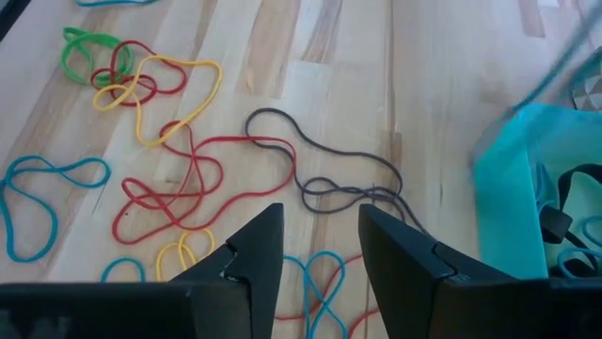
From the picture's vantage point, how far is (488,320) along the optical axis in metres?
0.046

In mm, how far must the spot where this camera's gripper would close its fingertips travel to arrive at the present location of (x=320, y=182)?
139

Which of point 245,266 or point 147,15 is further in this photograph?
point 147,15

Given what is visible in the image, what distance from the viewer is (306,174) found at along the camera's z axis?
24.9cm

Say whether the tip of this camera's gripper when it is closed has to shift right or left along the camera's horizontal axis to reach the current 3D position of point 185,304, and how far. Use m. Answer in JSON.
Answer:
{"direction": "left", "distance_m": 0.024}

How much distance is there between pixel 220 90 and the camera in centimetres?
27.8

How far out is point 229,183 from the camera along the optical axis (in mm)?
244

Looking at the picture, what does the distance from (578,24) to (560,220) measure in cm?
25.8

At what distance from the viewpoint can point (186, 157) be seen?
0.823 feet

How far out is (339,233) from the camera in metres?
0.232

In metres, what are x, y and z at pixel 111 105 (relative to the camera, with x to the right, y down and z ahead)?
(-0.162, -0.053, 0.262)

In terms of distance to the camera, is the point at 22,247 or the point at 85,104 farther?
the point at 85,104

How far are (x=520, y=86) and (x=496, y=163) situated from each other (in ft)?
0.420

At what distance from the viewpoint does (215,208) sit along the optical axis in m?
0.235

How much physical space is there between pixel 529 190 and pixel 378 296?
149 mm

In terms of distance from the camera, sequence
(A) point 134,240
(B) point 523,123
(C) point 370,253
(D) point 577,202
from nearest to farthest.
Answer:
(C) point 370,253
(B) point 523,123
(A) point 134,240
(D) point 577,202

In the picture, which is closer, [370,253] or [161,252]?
[370,253]

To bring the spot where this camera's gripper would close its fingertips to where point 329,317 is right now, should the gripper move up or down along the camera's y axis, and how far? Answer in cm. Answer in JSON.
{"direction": "down", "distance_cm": 8.4}

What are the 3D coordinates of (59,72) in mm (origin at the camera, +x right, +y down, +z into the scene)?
(-220, -88, 279)

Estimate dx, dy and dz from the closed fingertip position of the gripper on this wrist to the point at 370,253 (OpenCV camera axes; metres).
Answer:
(0.011, 0.008, -0.016)

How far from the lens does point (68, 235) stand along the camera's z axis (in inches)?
8.76

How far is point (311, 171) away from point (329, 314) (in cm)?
10.6

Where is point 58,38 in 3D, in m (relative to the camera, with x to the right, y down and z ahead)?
(-0.234, -0.126, 0.295)

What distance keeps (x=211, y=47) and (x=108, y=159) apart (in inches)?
5.51

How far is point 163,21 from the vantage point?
309 mm

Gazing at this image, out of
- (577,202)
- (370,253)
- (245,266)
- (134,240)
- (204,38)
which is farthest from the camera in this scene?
(204,38)

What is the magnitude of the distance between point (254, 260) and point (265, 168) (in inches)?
7.33
